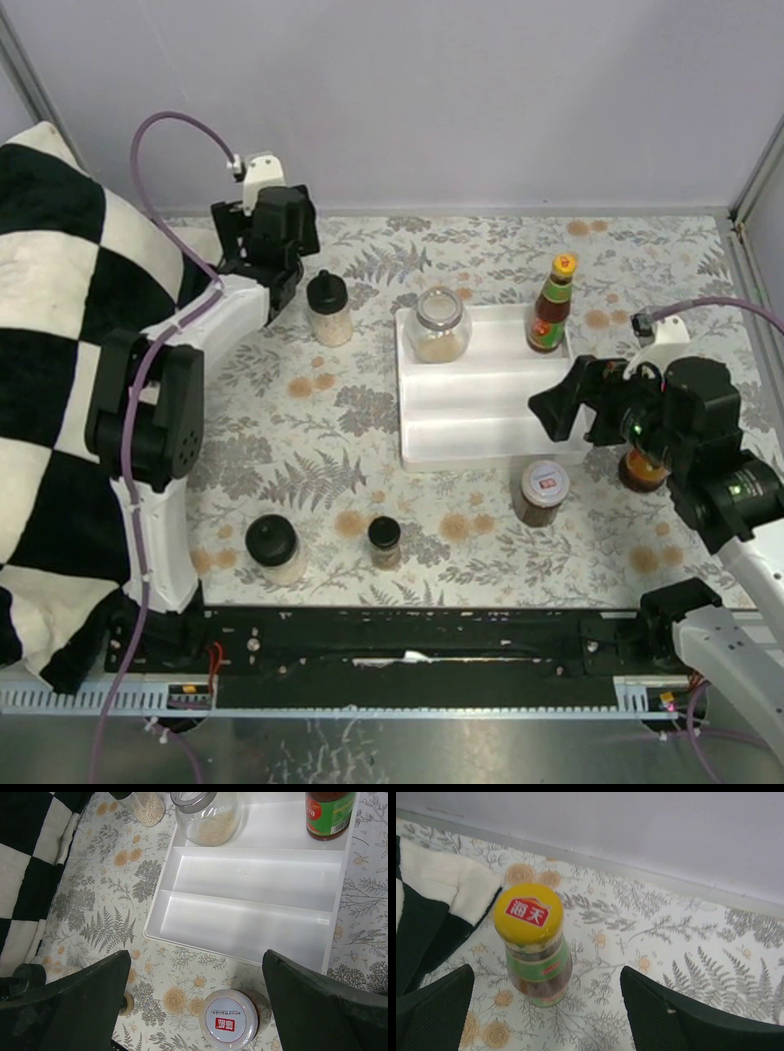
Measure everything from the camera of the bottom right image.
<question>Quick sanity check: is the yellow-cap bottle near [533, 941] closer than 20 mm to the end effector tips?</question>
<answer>No.</answer>
